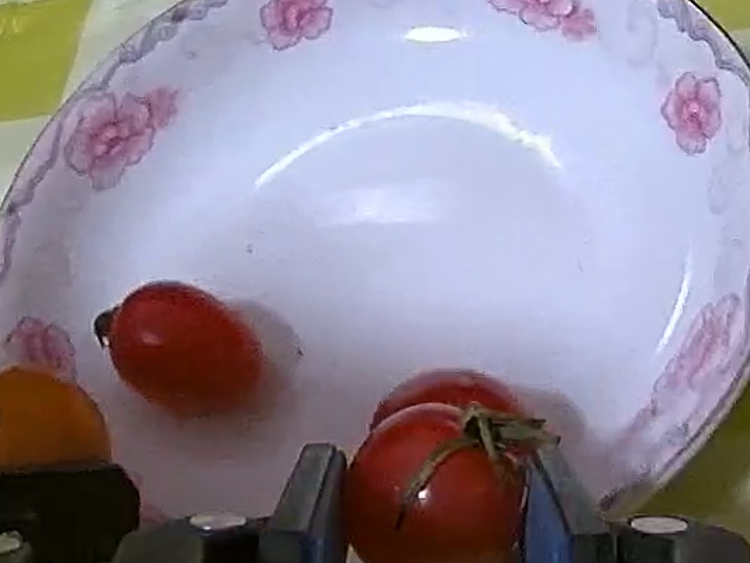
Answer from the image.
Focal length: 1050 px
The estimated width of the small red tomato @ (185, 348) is 3.4 centimetres.
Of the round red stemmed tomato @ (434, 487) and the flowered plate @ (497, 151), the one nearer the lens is the round red stemmed tomato.
